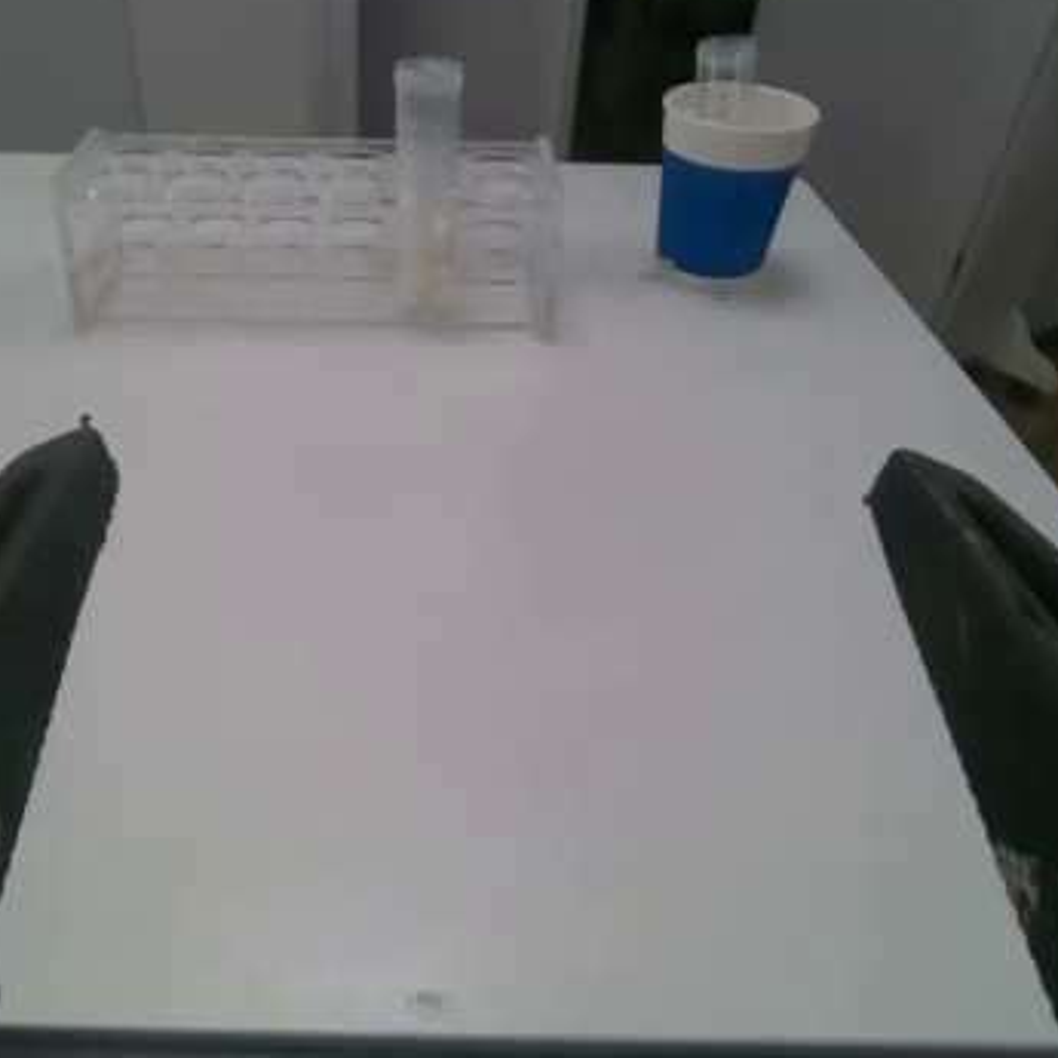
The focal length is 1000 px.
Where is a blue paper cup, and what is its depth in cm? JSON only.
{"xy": [734, 151], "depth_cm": 49.0}
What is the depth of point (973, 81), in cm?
142.2
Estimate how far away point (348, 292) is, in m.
0.503
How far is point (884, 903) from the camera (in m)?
0.266
